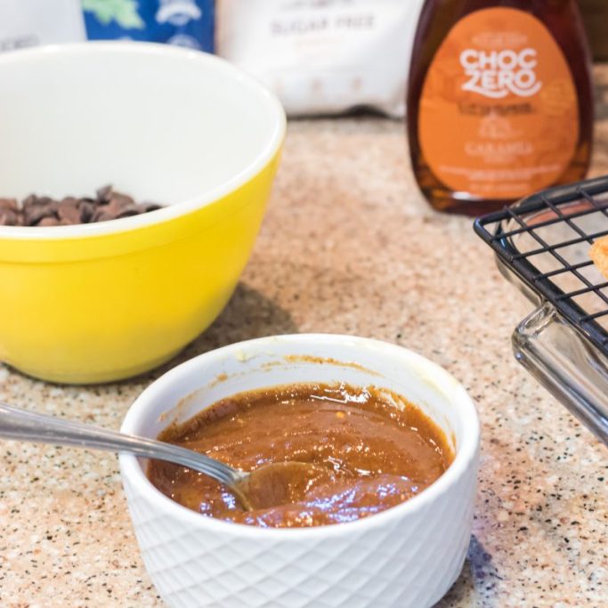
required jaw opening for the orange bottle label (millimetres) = 61
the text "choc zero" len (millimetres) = 29
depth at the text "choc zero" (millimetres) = 632
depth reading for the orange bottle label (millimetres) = 638
